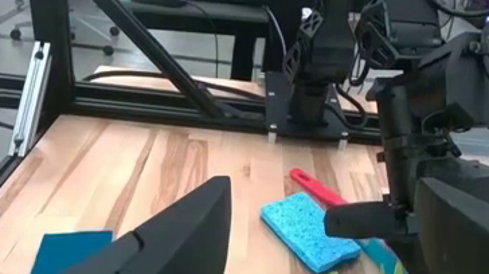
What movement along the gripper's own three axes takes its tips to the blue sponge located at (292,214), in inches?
Left 0in; down 9in; forward 13in.

